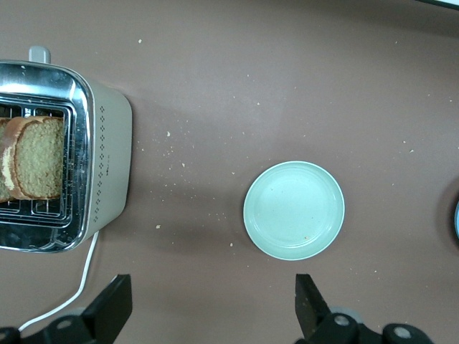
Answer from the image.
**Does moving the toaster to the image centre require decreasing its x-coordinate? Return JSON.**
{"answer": "no"}

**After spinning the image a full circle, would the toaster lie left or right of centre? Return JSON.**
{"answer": "left"}

